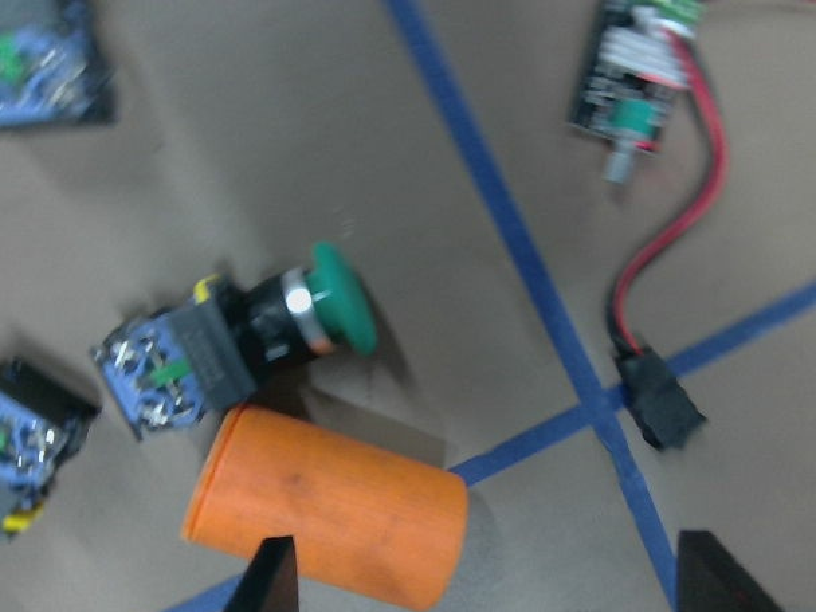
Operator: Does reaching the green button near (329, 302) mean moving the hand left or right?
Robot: left
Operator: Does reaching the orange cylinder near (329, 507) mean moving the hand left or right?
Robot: left
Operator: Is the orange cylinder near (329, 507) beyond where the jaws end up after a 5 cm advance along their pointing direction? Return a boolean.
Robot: false
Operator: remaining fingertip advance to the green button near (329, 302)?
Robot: 36 mm
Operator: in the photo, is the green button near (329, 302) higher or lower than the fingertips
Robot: higher
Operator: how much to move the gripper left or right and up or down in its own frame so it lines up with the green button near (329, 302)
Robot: 44 mm to the left, 60 mm up
